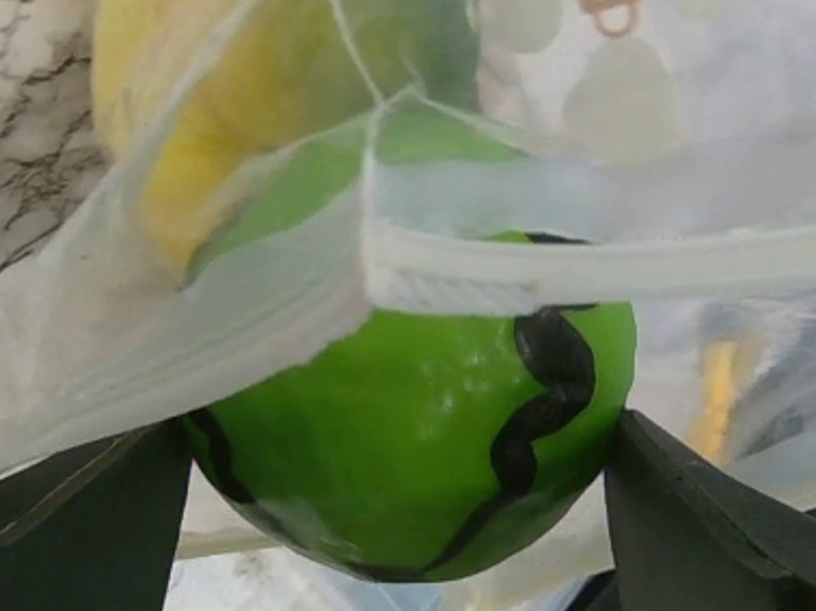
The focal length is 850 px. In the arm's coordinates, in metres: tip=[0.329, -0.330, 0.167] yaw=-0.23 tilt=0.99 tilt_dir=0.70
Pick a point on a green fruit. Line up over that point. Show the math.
Green fruit: pixel (417, 454)
Spot straight below the gripper: (390, 429)
Gap right in the image ~ -0.014 m (measured in the arm's xy plane; from this camera angle, the point appears right of the landing spot)
Gap up in the image ~ 0.004 m
Image right, in the arm's axes = (cos(yaw), sin(yaw)) = (cos(-0.23), sin(-0.23)) = (0.974, -0.228)
Image up, in the arm's axes = (-sin(yaw), cos(yaw)) = (0.228, 0.974)
Move = gap right * image right + gap up * image up = -0.014 * (0.974, -0.228) + 0.004 * (0.228, 0.974) = (-0.013, 0.007) m
Target = tip + move = (0.329, -0.330) + (-0.013, 0.007) = (0.316, -0.323) m
Length of the move = sqrt((-0.013)**2 + 0.007**2) = 0.015 m
Already lined up (within 0.02 m)? 0.015 < 0.02, so yes
